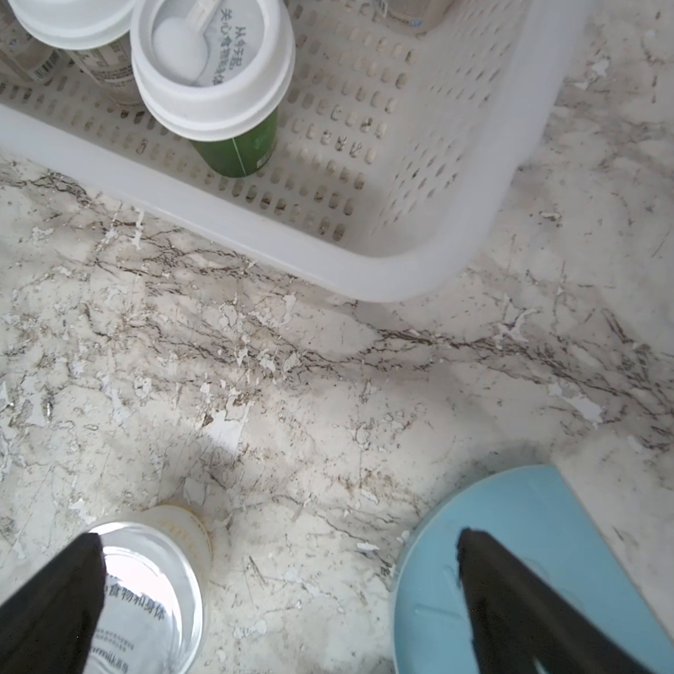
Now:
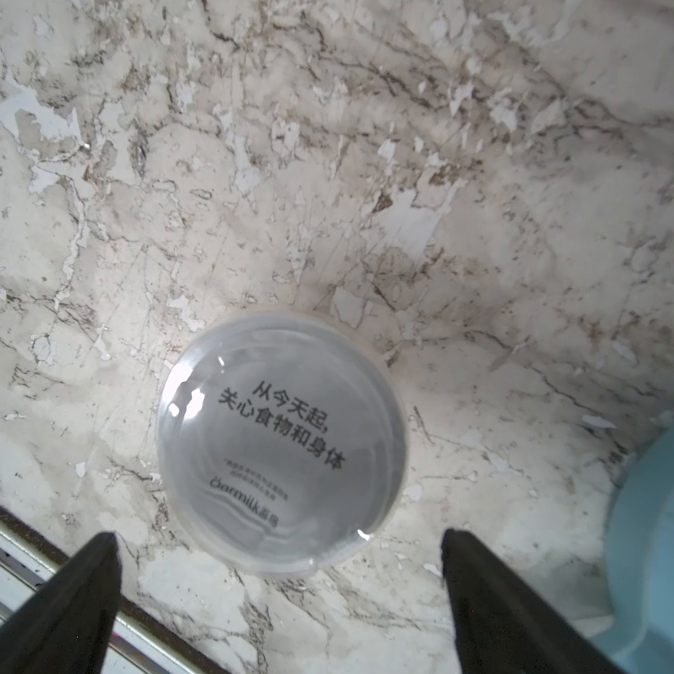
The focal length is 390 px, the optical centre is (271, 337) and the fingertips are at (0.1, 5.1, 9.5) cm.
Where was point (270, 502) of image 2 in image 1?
[123, 654]
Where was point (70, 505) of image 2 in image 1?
out of view
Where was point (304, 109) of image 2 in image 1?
[153, 370]
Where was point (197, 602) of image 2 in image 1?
out of view
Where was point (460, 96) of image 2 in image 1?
[241, 355]
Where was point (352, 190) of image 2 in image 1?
[187, 414]
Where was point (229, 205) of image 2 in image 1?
[110, 432]
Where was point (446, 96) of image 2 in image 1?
[234, 356]
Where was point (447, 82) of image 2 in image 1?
[233, 348]
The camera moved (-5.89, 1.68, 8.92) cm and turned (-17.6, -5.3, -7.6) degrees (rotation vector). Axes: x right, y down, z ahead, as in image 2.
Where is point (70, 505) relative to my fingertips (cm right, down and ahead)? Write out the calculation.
In image 1: out of view, so can't triangulate
Estimated depth ≈ 19.8 cm
Right of the camera ≈ -10.2 cm
Down from the camera ≈ 8.0 cm
From the fingertips = (right, down, depth) - fingertips = (-10.2, 8.0, 19.8) - (0.1, 5.1, 9.5) = (-10.3, 2.9, 10.3) cm
Is that point where the fingertips would close? no
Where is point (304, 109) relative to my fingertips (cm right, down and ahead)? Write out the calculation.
In image 1: (153, 370)
Lens distortion: small, but non-square pixels can throw off triangulation
Estimated depth ≈ 14.6 cm
Right of the camera ≈ 1.2 cm
Down from the camera ≈ -7.9 cm
From the fingertips = (right, down, depth) - fingertips = (1.2, -7.9, 14.6) - (0.1, 5.1, 9.5) = (1.1, -13.0, 5.1) cm
Is that point where the fingertips would close? no
